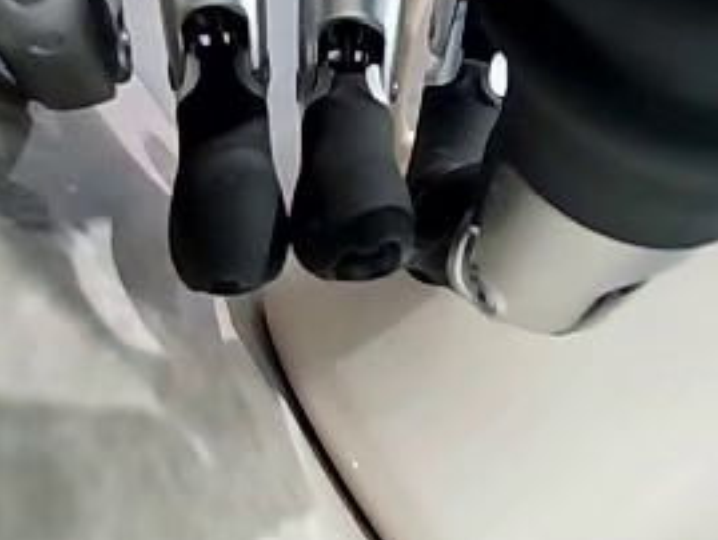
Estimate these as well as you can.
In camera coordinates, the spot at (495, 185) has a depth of 4.0 inches.
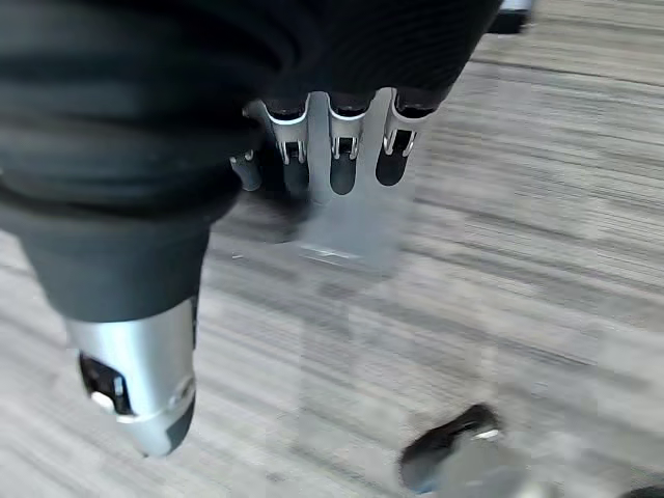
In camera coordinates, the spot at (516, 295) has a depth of 20.3 inches.
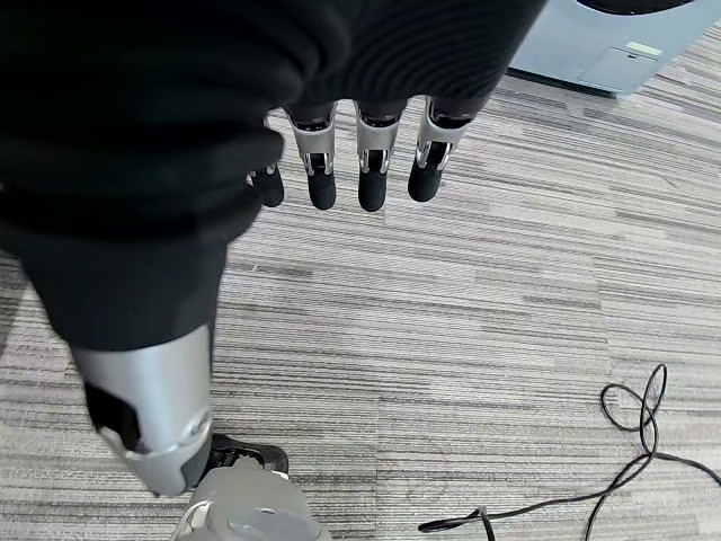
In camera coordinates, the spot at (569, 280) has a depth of 28.1 inches.
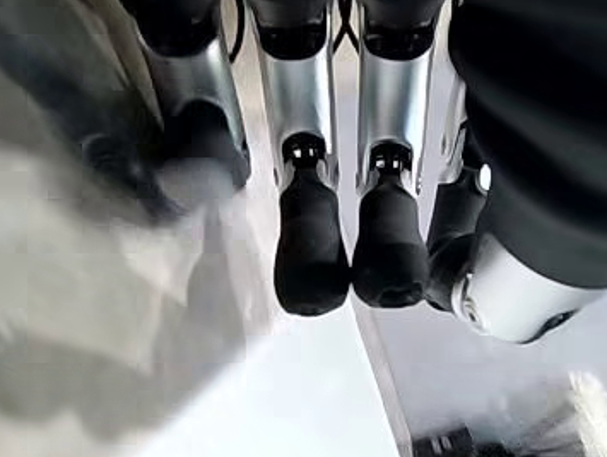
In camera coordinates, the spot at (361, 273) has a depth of 4.8 inches.
